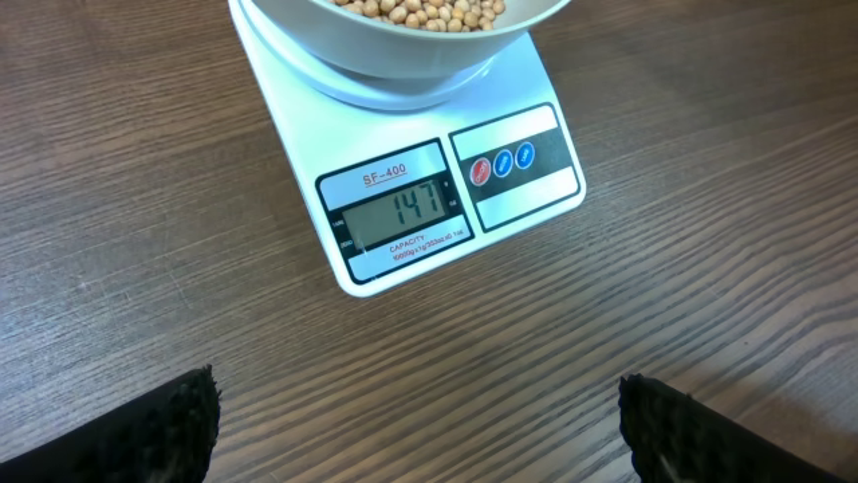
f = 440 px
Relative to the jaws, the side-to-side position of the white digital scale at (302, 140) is 6 cm to the left.
